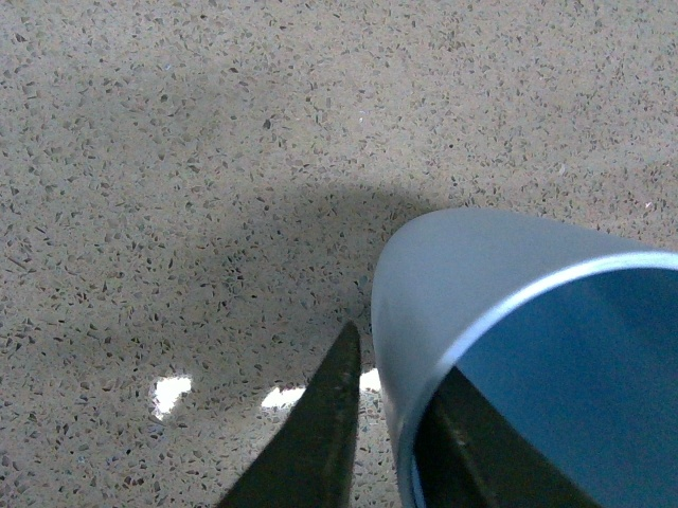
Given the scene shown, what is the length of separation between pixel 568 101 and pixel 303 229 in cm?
14.9

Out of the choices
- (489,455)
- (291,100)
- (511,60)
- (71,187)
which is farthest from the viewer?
(511,60)

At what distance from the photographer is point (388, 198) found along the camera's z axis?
0.180m

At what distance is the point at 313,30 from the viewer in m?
0.175

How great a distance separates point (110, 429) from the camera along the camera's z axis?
0.487 ft

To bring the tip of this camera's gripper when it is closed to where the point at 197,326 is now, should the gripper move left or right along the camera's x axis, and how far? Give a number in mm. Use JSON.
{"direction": "left", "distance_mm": 61}

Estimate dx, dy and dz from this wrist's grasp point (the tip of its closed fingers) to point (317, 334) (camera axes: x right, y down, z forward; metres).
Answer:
(-0.017, 0.008, 0.068)

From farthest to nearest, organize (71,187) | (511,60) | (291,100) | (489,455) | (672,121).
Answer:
(672,121), (511,60), (291,100), (71,187), (489,455)

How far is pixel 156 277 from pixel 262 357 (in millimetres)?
49

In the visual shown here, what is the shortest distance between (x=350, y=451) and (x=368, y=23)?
174 millimetres

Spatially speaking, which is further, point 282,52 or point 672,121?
point 672,121

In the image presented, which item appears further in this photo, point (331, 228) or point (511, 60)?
point (511, 60)

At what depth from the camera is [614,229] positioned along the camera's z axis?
0.212m

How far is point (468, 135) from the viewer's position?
19.2 cm

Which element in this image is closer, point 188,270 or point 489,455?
point 489,455

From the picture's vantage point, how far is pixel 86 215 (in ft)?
0.491

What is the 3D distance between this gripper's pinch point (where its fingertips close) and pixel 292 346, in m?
0.072

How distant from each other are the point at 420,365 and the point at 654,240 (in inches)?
8.28

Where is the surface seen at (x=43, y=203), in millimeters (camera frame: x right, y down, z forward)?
(-103, -20, 146)

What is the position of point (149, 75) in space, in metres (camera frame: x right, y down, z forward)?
(-0.071, -0.070, 0.158)

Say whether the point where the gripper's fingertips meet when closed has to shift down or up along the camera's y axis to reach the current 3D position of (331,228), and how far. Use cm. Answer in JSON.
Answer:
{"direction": "up", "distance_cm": 3.5}

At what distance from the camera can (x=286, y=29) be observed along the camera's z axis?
0.173 meters

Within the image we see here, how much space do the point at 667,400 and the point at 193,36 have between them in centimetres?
19.6

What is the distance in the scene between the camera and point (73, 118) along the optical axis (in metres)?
0.150

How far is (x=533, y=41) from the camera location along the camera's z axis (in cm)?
20.4

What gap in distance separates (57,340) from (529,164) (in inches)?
8.23

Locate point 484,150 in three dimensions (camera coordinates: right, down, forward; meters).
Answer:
(0.067, -0.050, 0.194)
